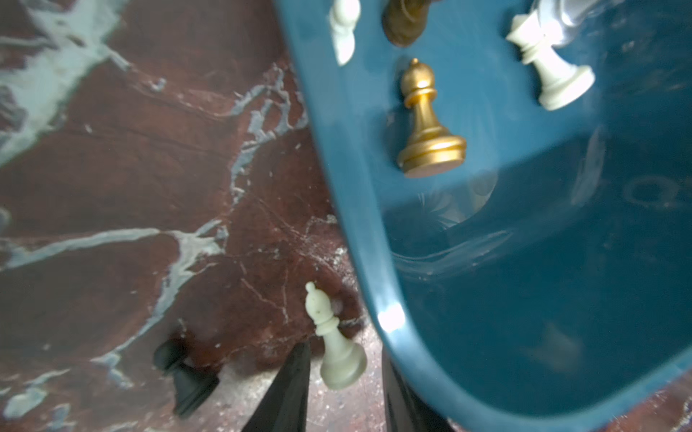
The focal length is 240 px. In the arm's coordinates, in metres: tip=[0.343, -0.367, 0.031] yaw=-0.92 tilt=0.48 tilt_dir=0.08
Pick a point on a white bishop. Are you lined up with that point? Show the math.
White bishop: pixel (336, 337)
Where the gripper would land: (345, 351)
Gap right in the picture ≈ -0.003 m
Gap up in the picture ≈ 0.005 m
Picture right, in the arm's axes = (cos(yaw), sin(yaw)) = (cos(-0.92), sin(-0.92)) = (0.606, -0.796)
Picture up, in the arm's axes = (-sin(yaw), cos(yaw)) = (0.796, 0.606)
Move = gap right × picture right + gap up × picture up = -0.003 × (0.606, -0.796) + 0.005 × (0.796, 0.606) = (0.002, 0.005) m
New position = tip + move = (0.343, -0.367) + (0.002, 0.005) = (0.345, -0.362) m
Distance to move = √(0.002² + 0.005²) = 0.005 m
Lined up (within 0.02 m)? 0.005 < 0.02, so yes
